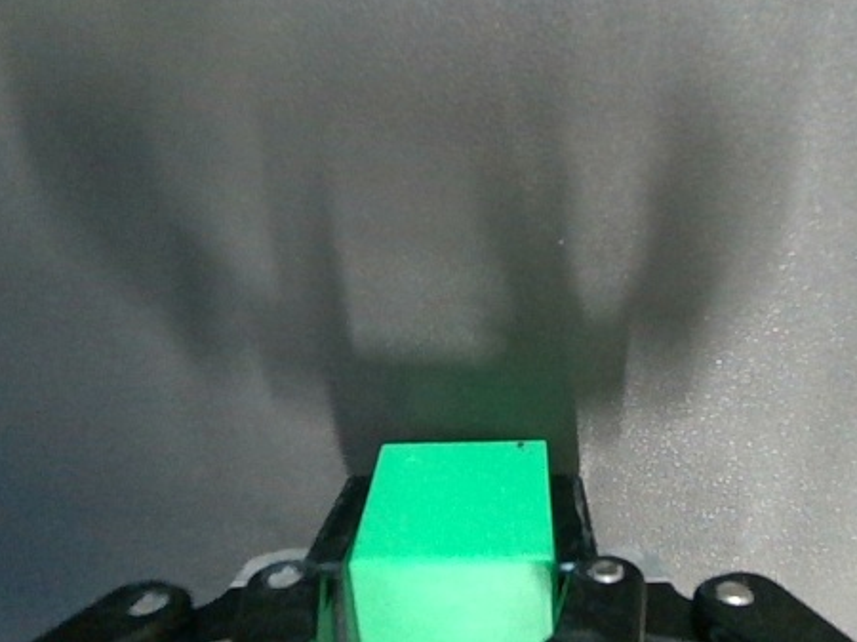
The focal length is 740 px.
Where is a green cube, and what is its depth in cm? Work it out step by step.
Position in the image: (454, 568)
Edges: (349, 574), (555, 574)
Size in pixels = 555 - 349 = 206 px
Actual size: about 3.3 cm
Distance = focal length * actual size / size in pixels = 740 * 3.3 / 206 = 11.9 cm
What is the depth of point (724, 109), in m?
0.123
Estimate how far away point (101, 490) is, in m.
0.172
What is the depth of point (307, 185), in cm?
13.7
